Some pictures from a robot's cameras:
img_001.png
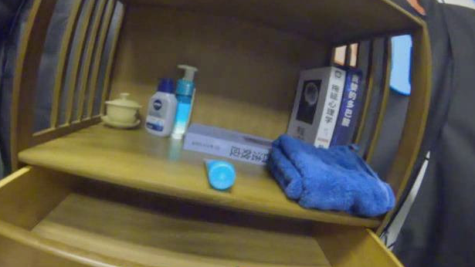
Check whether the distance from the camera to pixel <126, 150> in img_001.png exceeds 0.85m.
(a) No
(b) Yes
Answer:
(a)
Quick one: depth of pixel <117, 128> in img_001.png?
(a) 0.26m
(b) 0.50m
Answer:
(b)
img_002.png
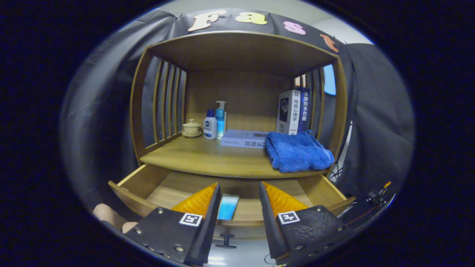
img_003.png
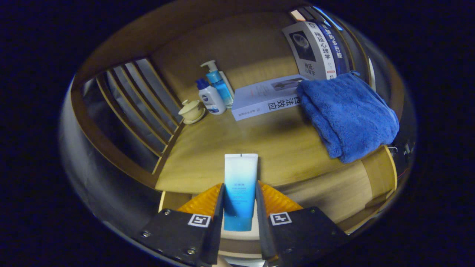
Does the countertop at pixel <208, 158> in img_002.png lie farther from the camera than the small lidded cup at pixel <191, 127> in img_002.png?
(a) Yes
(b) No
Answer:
(b)
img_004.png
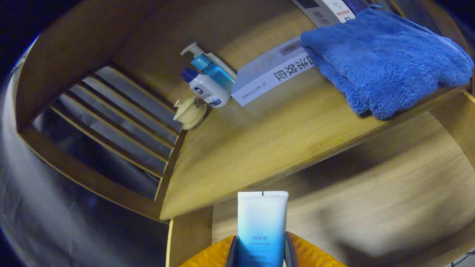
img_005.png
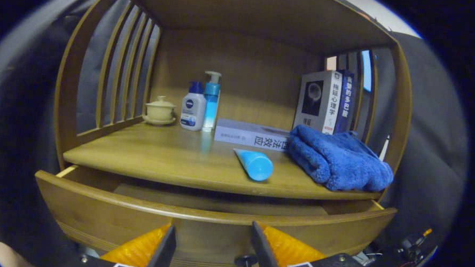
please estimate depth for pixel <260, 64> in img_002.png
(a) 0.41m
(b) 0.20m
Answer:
(a)
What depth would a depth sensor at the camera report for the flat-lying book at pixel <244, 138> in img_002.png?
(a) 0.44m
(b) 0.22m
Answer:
(a)
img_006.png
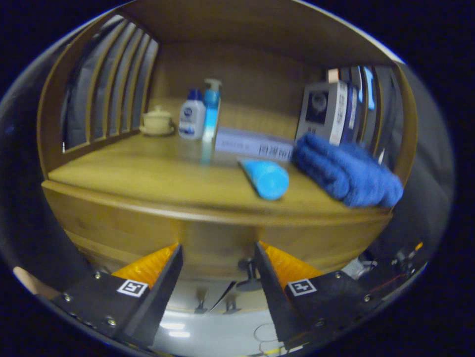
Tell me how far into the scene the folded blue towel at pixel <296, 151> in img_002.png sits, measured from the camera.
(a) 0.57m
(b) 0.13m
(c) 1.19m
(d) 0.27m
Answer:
(d)
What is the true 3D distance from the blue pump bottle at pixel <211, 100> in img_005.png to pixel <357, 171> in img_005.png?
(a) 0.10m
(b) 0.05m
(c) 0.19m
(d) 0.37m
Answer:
(d)
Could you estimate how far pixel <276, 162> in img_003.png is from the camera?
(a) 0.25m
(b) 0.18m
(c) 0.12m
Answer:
(b)
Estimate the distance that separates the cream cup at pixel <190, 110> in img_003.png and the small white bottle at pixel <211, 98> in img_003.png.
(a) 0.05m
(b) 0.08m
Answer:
(b)
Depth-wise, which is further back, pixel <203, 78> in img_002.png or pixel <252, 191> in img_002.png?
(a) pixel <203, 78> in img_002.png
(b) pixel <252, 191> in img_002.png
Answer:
(a)
